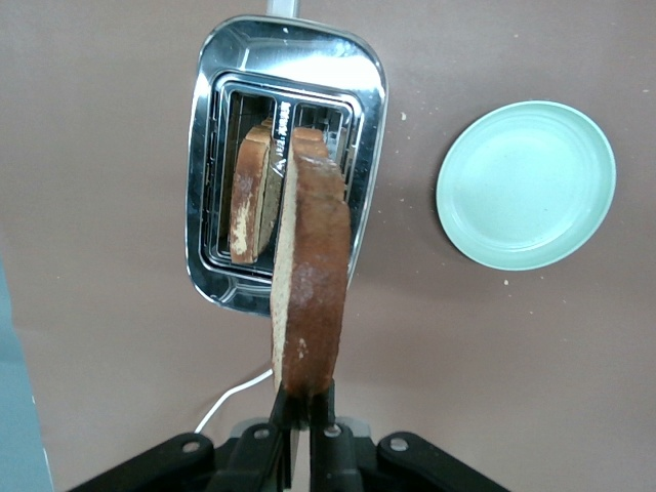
Which way along the image's horizontal axis does the green plate at 527,178 need to go to meet the bread at 313,251? Reply with left or right.
left
I'm curious, is the green plate at 527,178 wider than 300 millimetres?
No.
Seen from the camera, does the bread at 313,251 have to move closer or farther to get over to the green plate at 527,178?
farther
